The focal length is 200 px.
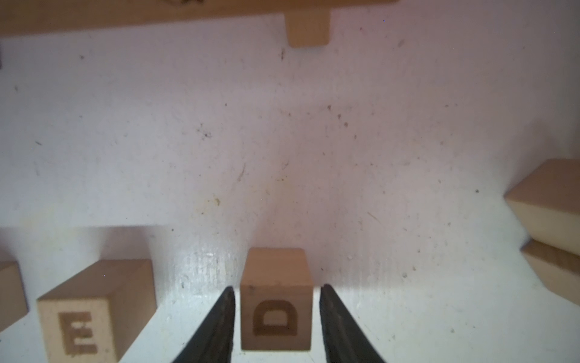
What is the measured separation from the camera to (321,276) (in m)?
0.113

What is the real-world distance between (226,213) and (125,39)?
0.090m

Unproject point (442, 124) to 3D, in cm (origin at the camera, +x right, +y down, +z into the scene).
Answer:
(8.1, -2.7, 10.2)

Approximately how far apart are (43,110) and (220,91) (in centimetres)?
8.6

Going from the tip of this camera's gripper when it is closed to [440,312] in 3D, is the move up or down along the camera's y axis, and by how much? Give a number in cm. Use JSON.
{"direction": "down", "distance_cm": 1.9}

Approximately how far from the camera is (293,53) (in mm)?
97

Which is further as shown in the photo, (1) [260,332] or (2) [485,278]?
(2) [485,278]

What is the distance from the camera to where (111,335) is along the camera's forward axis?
0.284 feet

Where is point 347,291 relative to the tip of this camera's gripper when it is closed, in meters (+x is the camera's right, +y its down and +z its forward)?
(0.036, 0.007, 0.019)

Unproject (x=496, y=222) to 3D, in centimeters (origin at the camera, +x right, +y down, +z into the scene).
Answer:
(11.6, 2.1, 10.9)

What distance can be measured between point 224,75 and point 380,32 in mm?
77

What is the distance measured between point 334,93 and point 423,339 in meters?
0.140

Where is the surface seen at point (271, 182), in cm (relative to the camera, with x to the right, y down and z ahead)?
(-0.5, 0.1, 10.5)

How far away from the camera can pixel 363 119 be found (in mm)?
102

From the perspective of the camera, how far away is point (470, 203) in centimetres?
10.8

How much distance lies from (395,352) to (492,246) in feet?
0.257

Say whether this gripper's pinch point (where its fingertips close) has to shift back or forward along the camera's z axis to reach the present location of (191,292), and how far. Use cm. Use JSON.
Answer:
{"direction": "forward", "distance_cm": 1.8}

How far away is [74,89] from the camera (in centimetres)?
9.7

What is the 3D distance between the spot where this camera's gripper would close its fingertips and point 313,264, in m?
0.025

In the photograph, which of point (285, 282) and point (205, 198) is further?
point (205, 198)

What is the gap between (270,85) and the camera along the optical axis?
9.9 cm

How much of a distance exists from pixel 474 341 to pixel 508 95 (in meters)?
0.129

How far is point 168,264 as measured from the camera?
111 millimetres

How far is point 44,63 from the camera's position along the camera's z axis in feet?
0.312

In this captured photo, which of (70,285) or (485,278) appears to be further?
(485,278)
